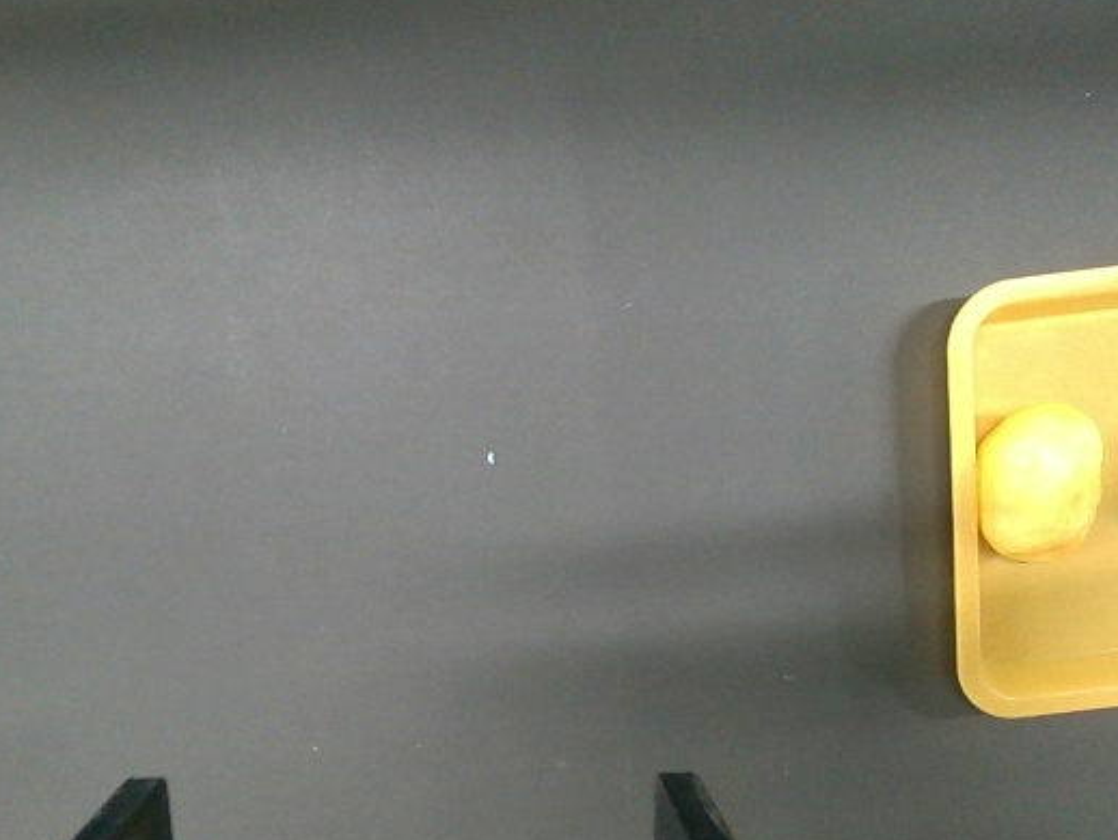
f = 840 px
Give an estimate of the distance between the tray at pixel (1050, 646) and the potato at pixel (1037, 480). [mm]

about 133 mm

Compute the depth of the tray at pixel (1050, 646) in camera coordinates. [mm]

about 533 mm

The length of the potato at pixel (1037, 480) is what? [mm]

about 90 mm

